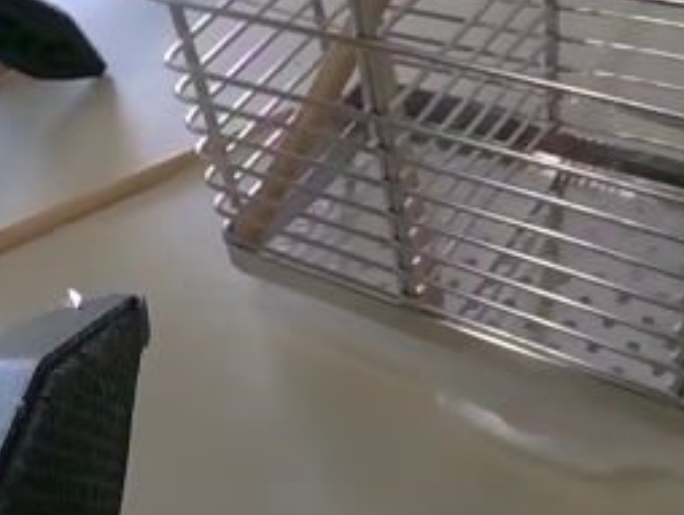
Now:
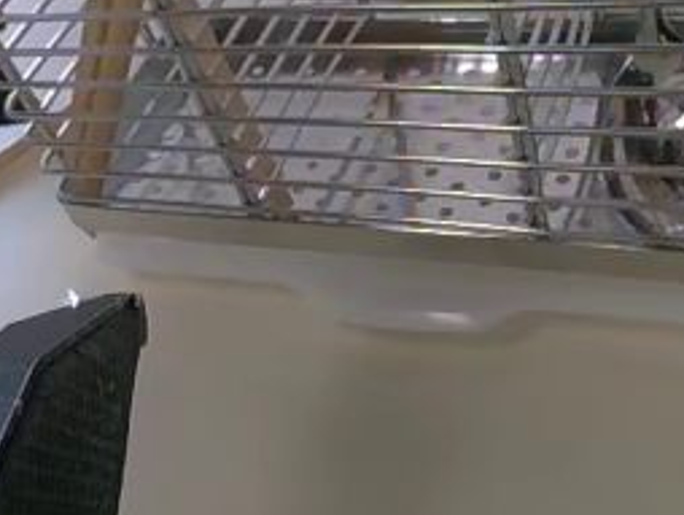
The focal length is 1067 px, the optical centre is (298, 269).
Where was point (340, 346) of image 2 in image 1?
[460, 451]
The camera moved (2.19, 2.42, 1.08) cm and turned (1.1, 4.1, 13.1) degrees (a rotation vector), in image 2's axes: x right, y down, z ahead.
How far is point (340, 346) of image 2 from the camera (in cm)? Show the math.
In image 1: (460, 451)
Lens distortion: small
Corrected for the turn = (460, 451) rotated by (-1.1, -4.1, -13.1) degrees = (423, 438)
Disparity in y = 438 - 346 = 92 px
Pixels from centre = 438 - 269 = 169 px
Depth = (focal length · move down - pixels from centre · move ahead) / disparity = (1067 · 2.42 - 169 · 1.08) / 92 = (2582.14 - 182.52) / 92 = 2399.62 / 92 = 26.1 cm
